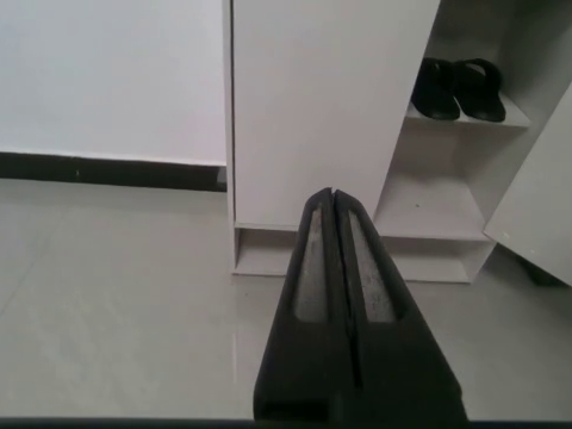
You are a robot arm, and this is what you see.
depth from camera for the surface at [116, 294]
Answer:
approx. 27.7in
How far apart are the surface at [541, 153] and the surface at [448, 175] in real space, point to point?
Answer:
approx. 10.6in
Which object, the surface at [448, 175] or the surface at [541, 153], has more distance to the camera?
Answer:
the surface at [448, 175]
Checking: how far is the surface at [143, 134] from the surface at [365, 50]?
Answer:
approx. 21.2in
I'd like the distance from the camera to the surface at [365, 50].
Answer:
approx. 18.0in
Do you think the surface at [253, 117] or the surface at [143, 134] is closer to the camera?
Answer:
the surface at [253, 117]
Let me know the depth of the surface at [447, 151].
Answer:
approx. 34.5in
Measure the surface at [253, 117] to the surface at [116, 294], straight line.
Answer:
approx. 16.6in
